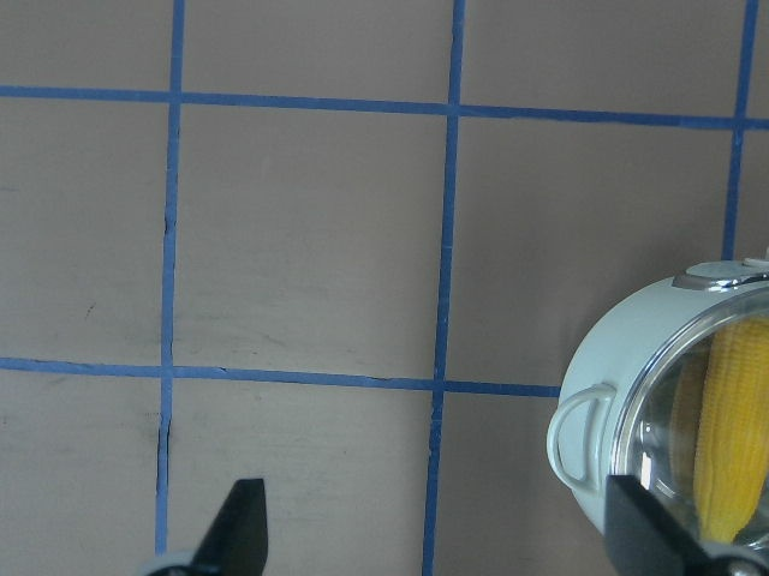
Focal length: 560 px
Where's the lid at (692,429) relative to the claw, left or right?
Right.
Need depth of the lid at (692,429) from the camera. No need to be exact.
Approximately 45 centimeters.
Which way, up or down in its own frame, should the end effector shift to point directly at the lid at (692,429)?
Down.
